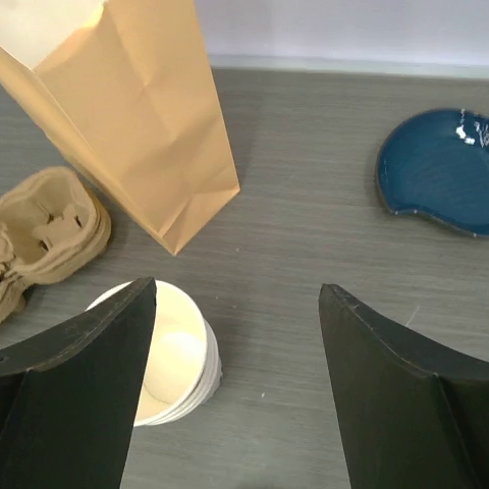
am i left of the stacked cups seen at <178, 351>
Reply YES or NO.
NO.
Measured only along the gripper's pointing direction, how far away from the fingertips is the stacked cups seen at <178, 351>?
Approximately 0.039 m.
